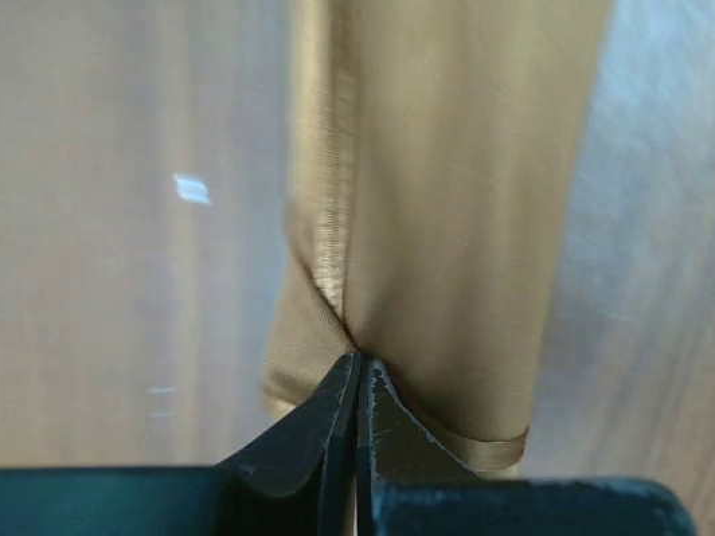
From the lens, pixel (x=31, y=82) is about 16.2 centimetres away.
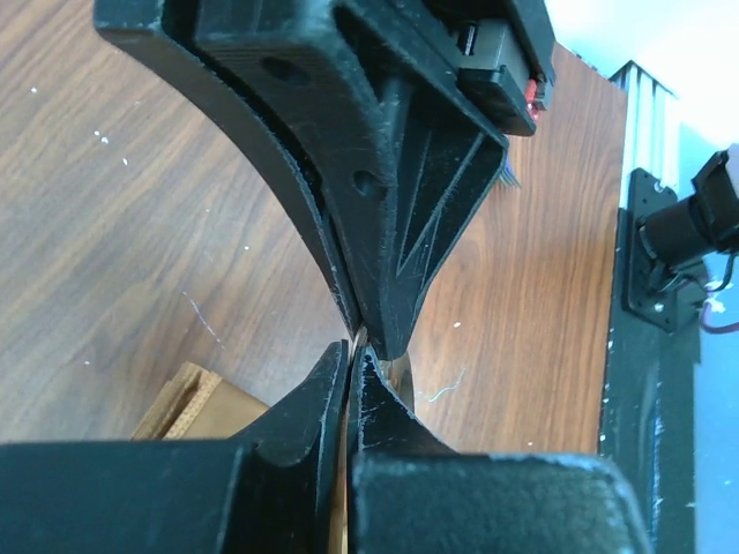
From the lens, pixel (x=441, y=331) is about 35.9 centimetres away.
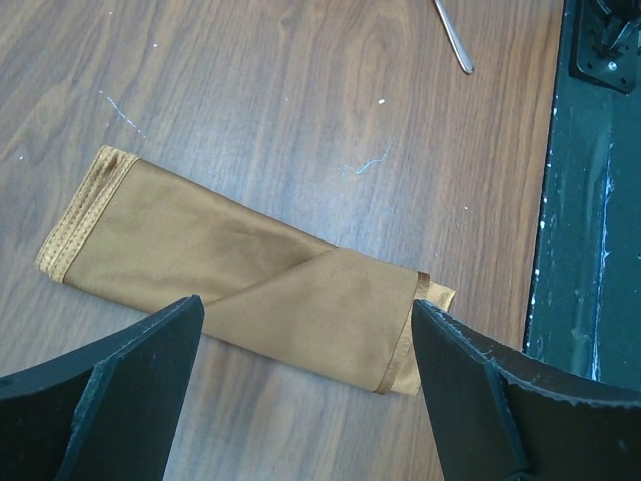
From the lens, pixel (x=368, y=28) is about 32.9 centimetres away.
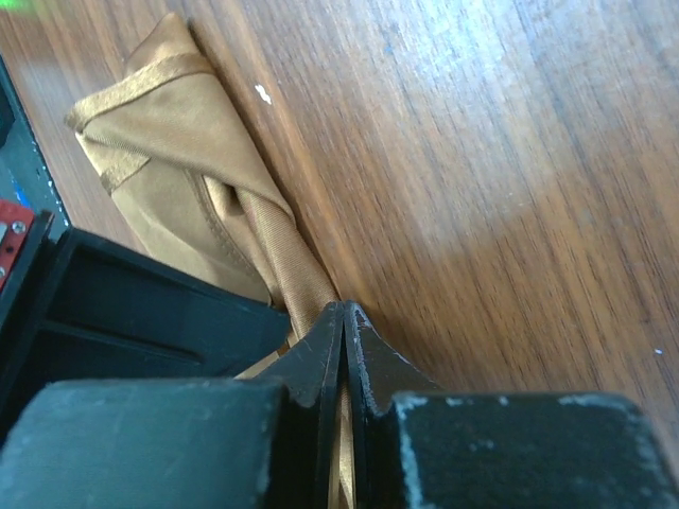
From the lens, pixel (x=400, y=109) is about 11.9 centimetres away.
